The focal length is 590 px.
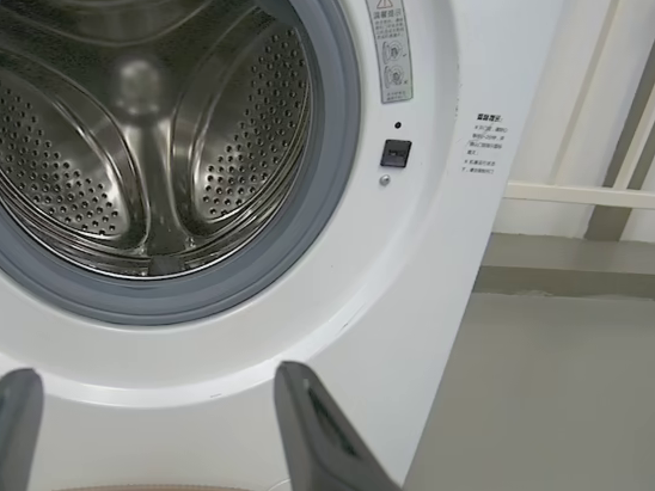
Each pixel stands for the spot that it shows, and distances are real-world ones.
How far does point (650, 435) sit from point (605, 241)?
825mm

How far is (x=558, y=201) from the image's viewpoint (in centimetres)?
163.8

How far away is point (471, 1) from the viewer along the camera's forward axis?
1.527 feet

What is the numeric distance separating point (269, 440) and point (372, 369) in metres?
0.122

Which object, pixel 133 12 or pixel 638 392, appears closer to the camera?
pixel 133 12

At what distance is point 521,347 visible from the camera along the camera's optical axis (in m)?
1.289

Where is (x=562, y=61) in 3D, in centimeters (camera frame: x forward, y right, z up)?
(149.3, 51.0, 40.9)

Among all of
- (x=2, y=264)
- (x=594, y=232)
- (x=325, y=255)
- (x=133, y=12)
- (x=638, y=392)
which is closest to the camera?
(x=2, y=264)

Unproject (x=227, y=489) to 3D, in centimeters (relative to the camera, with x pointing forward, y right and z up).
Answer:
(58.8, -9.9, -25.3)

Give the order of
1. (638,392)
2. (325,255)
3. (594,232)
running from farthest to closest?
(594,232) > (638,392) > (325,255)

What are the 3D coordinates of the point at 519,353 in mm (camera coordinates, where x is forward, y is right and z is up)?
(1259, 364, -214)

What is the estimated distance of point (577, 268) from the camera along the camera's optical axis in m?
1.608

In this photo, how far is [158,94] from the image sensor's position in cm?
74.5

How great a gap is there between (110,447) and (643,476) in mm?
807

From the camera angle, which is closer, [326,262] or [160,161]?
[326,262]

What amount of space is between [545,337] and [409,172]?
94.6cm

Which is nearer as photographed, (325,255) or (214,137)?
(325,255)

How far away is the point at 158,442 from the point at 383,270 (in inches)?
10.45

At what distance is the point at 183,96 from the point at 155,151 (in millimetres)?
82

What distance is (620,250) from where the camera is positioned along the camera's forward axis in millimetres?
1768

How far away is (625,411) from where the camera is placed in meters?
1.133

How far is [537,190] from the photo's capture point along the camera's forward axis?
1.593 metres

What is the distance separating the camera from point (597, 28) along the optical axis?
1.508 m
